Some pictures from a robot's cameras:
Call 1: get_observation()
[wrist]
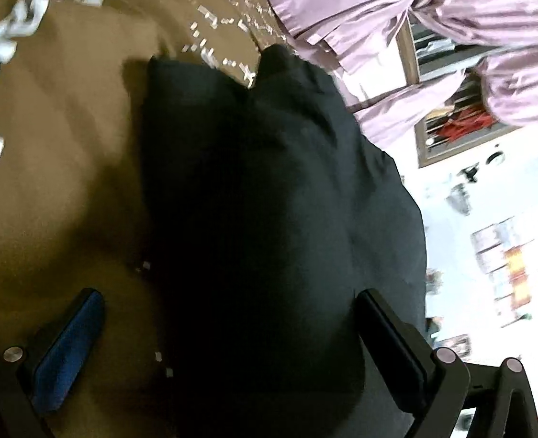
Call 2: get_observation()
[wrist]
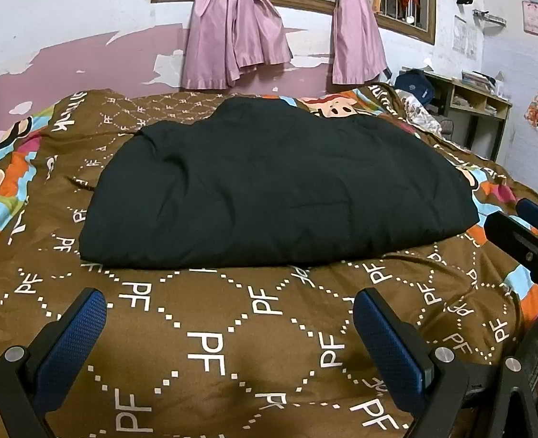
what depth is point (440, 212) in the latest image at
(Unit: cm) About 36.0 cm
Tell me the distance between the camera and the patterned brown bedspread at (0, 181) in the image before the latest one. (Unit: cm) About 8.3 cm
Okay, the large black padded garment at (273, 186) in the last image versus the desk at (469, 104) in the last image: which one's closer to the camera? The large black padded garment
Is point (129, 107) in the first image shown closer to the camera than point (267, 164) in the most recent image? Yes
